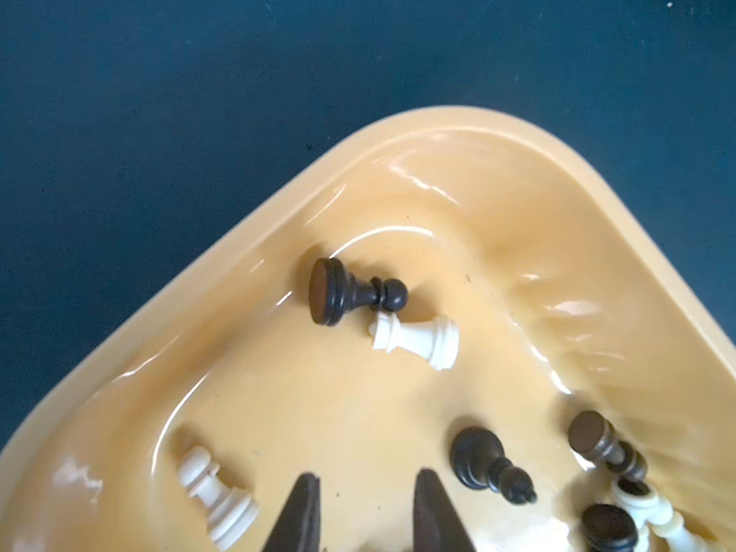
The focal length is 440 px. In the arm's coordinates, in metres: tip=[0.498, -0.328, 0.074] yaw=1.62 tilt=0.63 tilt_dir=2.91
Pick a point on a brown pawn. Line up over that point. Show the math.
Brown pawn: at (592, 435)
Spot straight below the gripper: (336, 441)
Gap right in the image: about 0.091 m
Gap up in the image: about -0.001 m
Image right, in the arm's axes = (cos(yaw), sin(yaw)) = (cos(1.62), sin(1.62)) = (-0.049, 0.999)
Image up, in the arm's axes = (-sin(yaw), cos(yaw)) = (-0.999, -0.049)
Move = gap right * image right + gap up * image up = 0.091 * (-0.049, 0.999) + (-0.001) * (-0.999, -0.049) = (-0.003, 0.091) m
Target = tip + move = (0.498, -0.328) + (-0.003, 0.091) = (0.495, -0.237) m
Length of the move = sqrt((-0.003)^2 + 0.091^2) = 0.091 m
Lined up before moving (within 0.02 m)? 0.091 >= 0.02, so no
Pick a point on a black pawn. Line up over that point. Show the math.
Black pawn: at (483, 468)
Spot straight below the gripper: (336, 441)
Gap right in the image: about 0.048 m
Gap up in the image: about -0.008 m
Image right, in the arm's axes = (cos(yaw), sin(yaw)) = (cos(1.62), sin(1.62)) = (-0.049, 0.999)
Image up, in the arm's axes = (-sin(yaw), cos(yaw)) = (-0.999, -0.049)
Move = gap right * image right + gap up * image up = 0.048 * (-0.049, 0.999) + (-0.008) * (-0.999, -0.049) = (0.006, 0.048) m
Target = tip + move = (0.498, -0.328) + (0.006, 0.048) = (0.504, -0.280) m
Length of the move = sqrt(0.006^2 + 0.048^2) = 0.048 m
Lined up before moving (within 0.02 m)? 0.048 >= 0.02, so no
